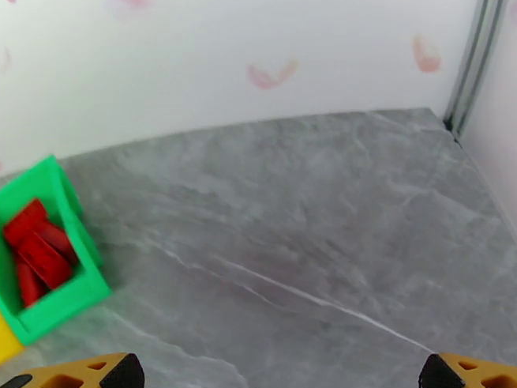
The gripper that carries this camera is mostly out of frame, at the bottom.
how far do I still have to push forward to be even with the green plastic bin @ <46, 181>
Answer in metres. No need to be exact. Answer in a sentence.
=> The fingertips would draw even with the green plastic bin @ <46, 181> after a forward move of 0.24 metres.
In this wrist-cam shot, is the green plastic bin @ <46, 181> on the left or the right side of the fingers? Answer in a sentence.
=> Measured against the claw, the green plastic bin @ <46, 181> lies left.
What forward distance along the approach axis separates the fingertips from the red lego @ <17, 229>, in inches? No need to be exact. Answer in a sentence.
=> Measured along the approach axis, the fingertips are short of the red lego @ <17, 229> by 7 inches.
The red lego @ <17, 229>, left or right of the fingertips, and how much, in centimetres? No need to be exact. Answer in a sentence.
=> Lining my fingers up with the red lego @ <17, 229> takes a sideways move of 30 centimetres to the left.
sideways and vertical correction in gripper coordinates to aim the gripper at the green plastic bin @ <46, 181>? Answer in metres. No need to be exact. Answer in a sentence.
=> To center the green plastic bin @ <46, 181> on the tool axis, the gripper moves 0.28 metres to the left and 0.03 metres down.
